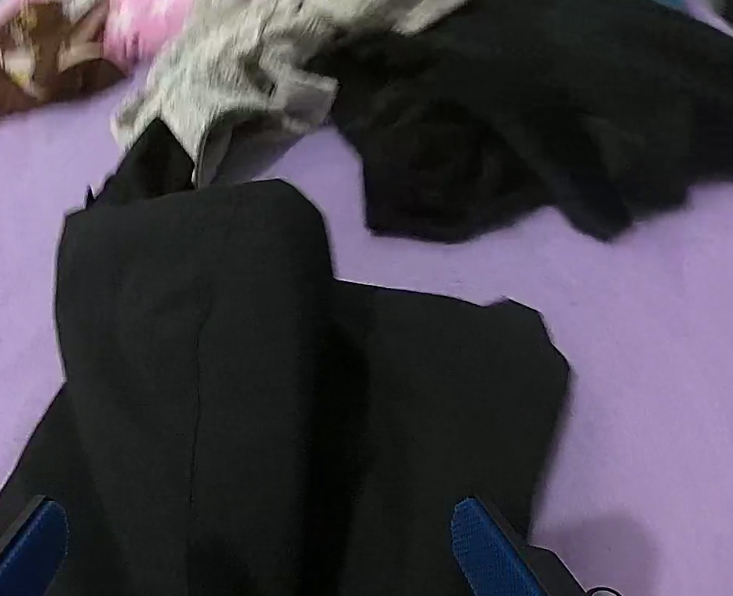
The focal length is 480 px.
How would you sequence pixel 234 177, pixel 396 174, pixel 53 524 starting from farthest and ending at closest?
1. pixel 234 177
2. pixel 396 174
3. pixel 53 524

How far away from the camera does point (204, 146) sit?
1.266 feet

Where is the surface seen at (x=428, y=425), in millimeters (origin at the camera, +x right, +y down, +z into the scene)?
(30, 59, 222)

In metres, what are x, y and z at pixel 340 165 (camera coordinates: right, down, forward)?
(-0.020, -0.122, 0.434)

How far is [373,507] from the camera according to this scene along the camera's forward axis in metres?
0.20

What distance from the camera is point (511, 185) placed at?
0.35 metres

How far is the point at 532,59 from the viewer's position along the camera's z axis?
1.230 ft

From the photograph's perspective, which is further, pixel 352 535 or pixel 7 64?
pixel 7 64

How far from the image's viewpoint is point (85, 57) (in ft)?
2.08

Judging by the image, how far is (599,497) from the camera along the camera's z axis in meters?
0.22

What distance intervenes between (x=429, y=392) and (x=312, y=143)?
0.32m

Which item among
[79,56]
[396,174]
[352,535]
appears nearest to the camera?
[352,535]

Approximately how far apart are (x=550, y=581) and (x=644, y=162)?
13.34 inches

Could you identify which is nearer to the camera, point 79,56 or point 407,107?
point 407,107

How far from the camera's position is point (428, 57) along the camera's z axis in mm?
378

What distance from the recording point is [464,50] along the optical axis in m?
0.38

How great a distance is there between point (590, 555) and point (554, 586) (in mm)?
172

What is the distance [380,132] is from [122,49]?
1.965 ft

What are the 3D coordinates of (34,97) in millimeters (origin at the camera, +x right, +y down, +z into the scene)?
(-588, -411, 702)

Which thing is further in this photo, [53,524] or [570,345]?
[570,345]

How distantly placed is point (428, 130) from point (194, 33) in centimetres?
34.4

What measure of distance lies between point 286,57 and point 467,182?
22.6cm

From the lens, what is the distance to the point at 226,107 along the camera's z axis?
1.272 feet
